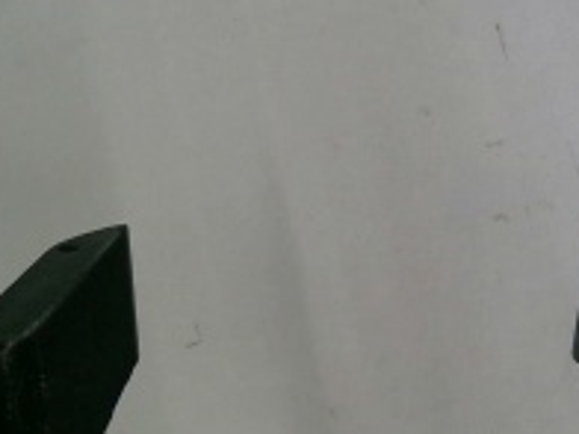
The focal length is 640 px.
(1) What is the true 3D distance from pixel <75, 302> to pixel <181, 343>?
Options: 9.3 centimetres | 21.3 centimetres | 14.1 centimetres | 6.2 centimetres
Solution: 14.1 centimetres
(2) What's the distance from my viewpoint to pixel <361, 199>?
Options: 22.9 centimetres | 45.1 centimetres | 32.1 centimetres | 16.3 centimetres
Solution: 22.9 centimetres
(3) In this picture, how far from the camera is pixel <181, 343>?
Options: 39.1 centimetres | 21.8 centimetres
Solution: 21.8 centimetres
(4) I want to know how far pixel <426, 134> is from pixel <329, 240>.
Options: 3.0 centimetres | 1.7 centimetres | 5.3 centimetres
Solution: 5.3 centimetres
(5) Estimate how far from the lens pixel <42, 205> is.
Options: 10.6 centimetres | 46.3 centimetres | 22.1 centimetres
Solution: 22.1 centimetres
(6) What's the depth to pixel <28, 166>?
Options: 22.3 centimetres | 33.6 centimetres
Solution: 22.3 centimetres
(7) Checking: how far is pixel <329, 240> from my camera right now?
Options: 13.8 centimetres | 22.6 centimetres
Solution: 22.6 centimetres
